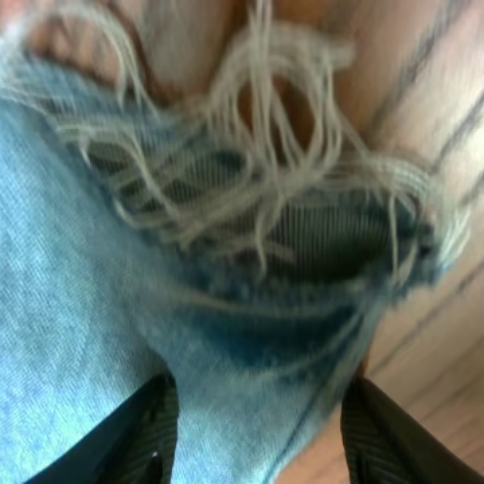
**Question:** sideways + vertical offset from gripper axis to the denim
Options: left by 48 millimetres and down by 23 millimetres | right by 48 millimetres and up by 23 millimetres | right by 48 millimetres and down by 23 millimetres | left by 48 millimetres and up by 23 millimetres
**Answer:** left by 48 millimetres and up by 23 millimetres

